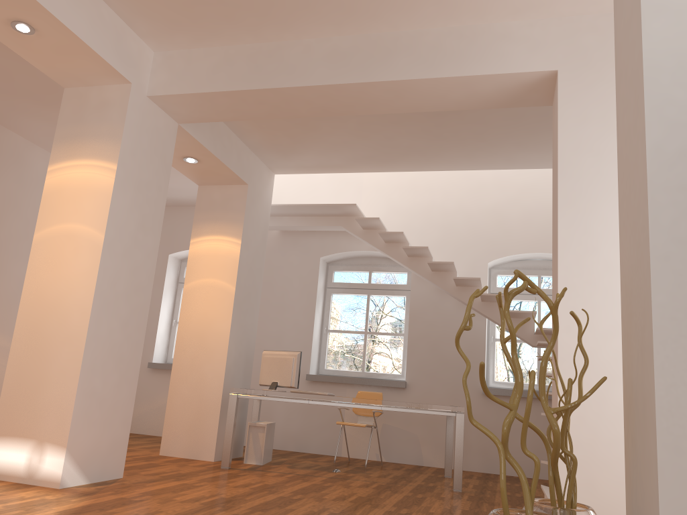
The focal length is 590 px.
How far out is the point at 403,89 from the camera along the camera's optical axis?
14.4 ft

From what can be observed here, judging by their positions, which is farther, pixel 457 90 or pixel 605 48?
pixel 457 90

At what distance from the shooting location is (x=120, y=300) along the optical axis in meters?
4.55

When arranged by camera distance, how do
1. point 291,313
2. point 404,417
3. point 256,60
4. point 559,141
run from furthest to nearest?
point 291,313
point 404,417
point 256,60
point 559,141

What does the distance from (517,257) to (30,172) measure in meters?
6.15

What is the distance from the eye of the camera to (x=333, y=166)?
7.05 m

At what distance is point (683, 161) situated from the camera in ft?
4.21

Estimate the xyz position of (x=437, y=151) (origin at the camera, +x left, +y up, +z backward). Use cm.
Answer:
(-101, 114, -638)

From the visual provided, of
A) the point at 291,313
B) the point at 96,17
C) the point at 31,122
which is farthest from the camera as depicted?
the point at 291,313

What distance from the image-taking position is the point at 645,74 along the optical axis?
1351 millimetres

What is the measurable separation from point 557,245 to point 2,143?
607 centimetres

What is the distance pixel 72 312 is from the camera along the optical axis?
4273 millimetres

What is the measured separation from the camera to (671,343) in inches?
47.5

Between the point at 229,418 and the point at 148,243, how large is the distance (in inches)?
75.2

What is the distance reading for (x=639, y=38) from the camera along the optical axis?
1.40 m

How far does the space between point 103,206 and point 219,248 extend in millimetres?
2255

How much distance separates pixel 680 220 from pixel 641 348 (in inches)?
11.5

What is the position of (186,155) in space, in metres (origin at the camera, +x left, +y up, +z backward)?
(1.59, 1.03, -6.03)

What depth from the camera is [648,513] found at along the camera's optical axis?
123 cm

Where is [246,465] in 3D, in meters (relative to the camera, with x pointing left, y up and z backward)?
(0.97, -2.09, -5.97)

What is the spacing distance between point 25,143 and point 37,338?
3.66 m

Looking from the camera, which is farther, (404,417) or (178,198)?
(178,198)

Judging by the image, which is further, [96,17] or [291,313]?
[291,313]
